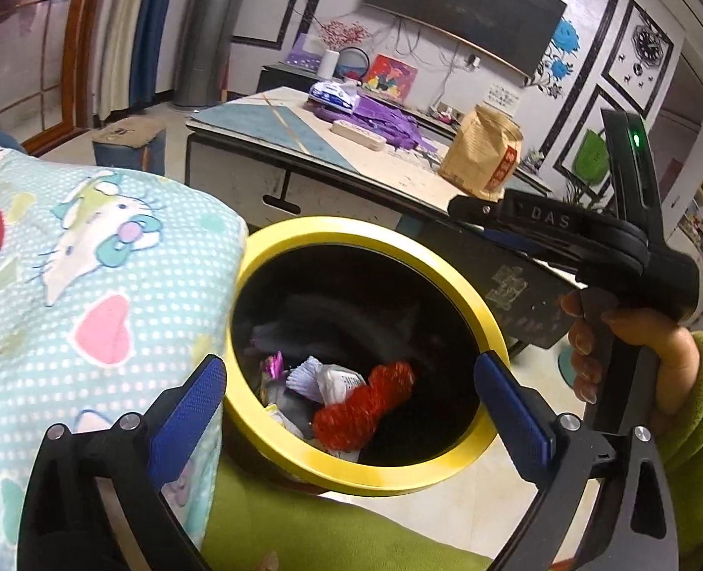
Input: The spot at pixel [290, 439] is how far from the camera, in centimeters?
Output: 15.6
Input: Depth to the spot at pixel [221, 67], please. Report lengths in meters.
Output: 1.632
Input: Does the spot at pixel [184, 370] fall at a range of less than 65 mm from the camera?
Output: no
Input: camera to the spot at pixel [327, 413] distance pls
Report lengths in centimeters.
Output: 32.6
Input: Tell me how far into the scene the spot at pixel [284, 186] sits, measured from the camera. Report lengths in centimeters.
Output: 70.1
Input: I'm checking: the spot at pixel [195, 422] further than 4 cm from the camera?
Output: yes
